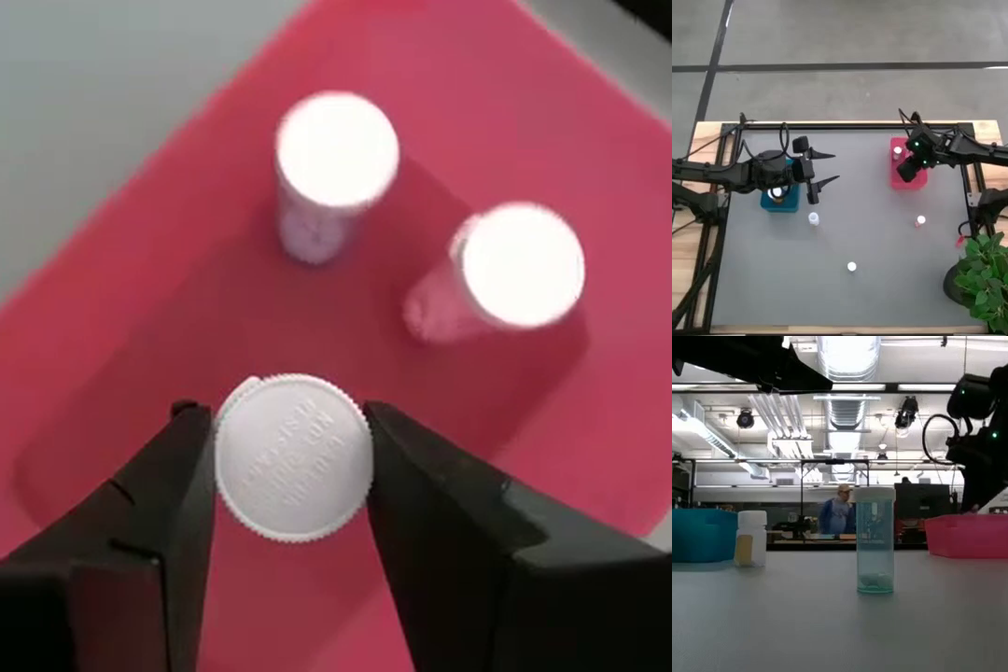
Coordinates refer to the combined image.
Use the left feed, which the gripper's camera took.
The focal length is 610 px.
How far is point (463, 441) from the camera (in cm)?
19.1
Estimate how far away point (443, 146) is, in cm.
20.5
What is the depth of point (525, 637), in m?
0.059
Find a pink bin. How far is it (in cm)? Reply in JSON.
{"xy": [669, 318], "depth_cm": 19.5}
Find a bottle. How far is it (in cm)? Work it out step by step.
Pixel: (289, 458)
Endpoints: (293, 374), (293, 542)
Span in the image = 542 − 374 = 168 px
True span ≈ 2.9 cm
Distance from the camera = focal length × true span ÷ span in the image = 610 × 2.9 ÷ 168 = 10.5 cm
